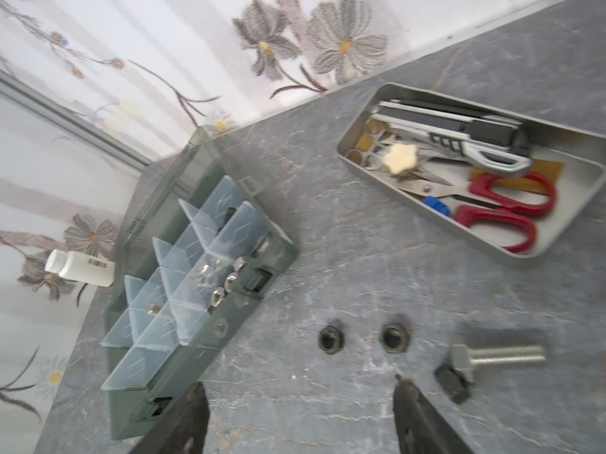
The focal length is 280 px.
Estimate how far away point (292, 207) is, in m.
0.350
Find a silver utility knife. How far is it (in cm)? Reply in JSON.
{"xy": [488, 138], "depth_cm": 21.3}
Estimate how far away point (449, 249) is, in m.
0.227
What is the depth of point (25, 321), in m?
0.565
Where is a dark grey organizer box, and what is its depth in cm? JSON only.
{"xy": [179, 247], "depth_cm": 37.4}
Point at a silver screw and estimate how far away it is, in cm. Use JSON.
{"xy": [527, 354], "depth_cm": 17.1}
